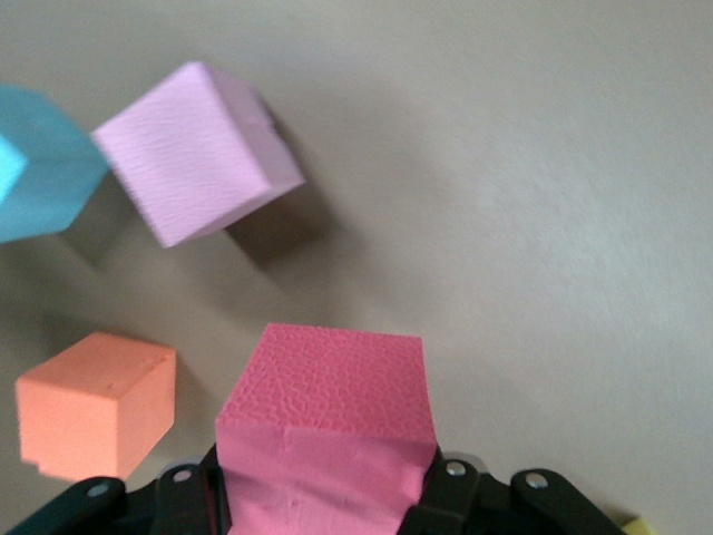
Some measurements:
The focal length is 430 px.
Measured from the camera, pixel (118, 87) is 24.5 centimetres away.
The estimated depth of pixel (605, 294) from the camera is 23.6 centimetres.
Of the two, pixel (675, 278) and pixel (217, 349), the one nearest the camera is pixel (675, 278).
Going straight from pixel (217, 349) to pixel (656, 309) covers 26.1 centimetres.
